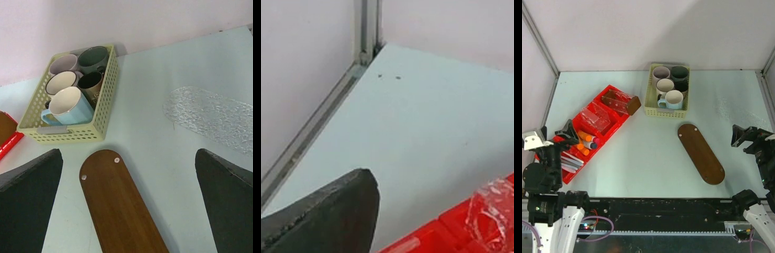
**the depth at pixel (355, 59)? (in cm)**
83.7

**How far away from the viewer does pixel (425, 212) sit? (in cm)**
56.9

**how much further back is pixel (364, 47) compared to pixel (283, 4)
(in cm)**
23.1

**what is the distance from camera to pixel (480, 130) minus the distance to pixel (287, 246)
(in cm)**
56.9

**Please tell me the depth of pixel (502, 158) as seen from the camera. (in cm)**
63.3

**I'm wondering how far pixel (355, 59) is from pixel (480, 130). (in cm)**
25.3

**What is the true 3D distance from pixel (287, 246) to pixel (364, 47)? (in cm)**
74.3

